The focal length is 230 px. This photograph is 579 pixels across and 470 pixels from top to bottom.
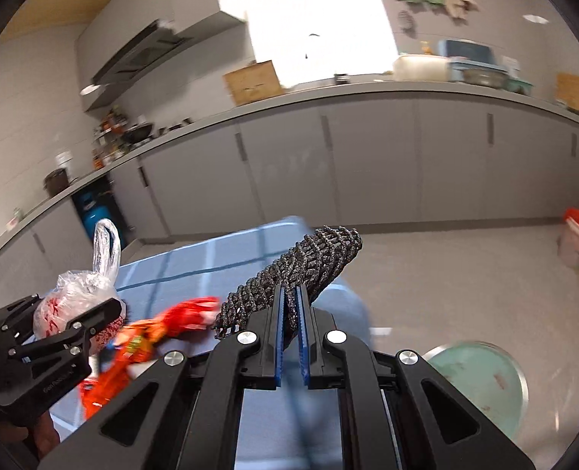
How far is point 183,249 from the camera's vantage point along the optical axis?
1.571 feet

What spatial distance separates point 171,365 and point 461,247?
4.184ft

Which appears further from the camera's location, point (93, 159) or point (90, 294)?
point (93, 159)

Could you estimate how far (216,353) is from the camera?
0.066 m

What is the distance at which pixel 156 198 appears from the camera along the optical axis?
1458 mm

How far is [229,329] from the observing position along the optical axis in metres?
0.144

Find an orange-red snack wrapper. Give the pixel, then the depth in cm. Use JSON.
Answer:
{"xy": [142, 342], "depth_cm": 22.1}

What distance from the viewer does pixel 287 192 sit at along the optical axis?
120.2cm

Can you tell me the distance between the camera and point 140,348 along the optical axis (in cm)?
21.5

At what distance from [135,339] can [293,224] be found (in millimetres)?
360

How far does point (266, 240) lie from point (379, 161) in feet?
2.610

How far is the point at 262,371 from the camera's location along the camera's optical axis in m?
0.064

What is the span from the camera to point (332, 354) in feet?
0.234

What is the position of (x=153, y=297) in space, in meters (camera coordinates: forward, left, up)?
(0.356, 0.241, -0.111)

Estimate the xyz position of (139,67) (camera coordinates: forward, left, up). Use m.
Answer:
(1.333, 1.314, 1.475)

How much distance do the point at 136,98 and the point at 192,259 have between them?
2213mm

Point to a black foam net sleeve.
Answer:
[298, 270]

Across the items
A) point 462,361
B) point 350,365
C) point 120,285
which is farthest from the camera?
point 120,285

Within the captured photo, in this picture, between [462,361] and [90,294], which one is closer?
[90,294]
